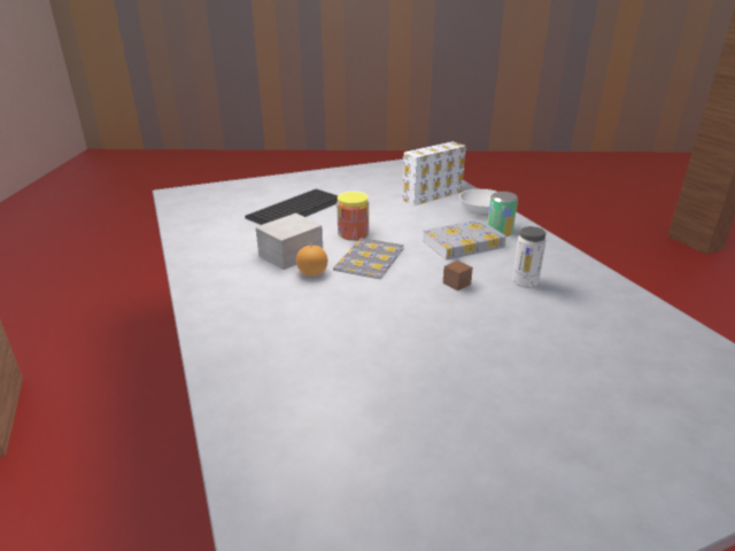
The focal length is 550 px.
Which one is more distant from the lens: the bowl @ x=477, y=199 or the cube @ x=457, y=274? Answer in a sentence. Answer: Ranking the bowl @ x=477, y=199 and the cube @ x=457, y=274 by depth, the farther comes out as the bowl.
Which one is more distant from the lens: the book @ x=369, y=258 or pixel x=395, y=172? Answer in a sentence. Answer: Ranking the book @ x=369, y=258 and pixel x=395, y=172 by depth, the farther comes out as pixel x=395, y=172.
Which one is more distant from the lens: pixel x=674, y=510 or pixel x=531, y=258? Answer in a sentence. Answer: Ranking pixel x=674, y=510 and pixel x=531, y=258 by depth, the farther comes out as pixel x=531, y=258.
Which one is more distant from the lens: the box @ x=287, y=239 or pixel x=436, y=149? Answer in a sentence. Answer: Ranking the box @ x=287, y=239 and pixel x=436, y=149 by depth, the farther comes out as pixel x=436, y=149.
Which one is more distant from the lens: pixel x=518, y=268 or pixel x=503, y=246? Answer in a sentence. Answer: Ranking pixel x=518, y=268 and pixel x=503, y=246 by depth, the farther comes out as pixel x=503, y=246.
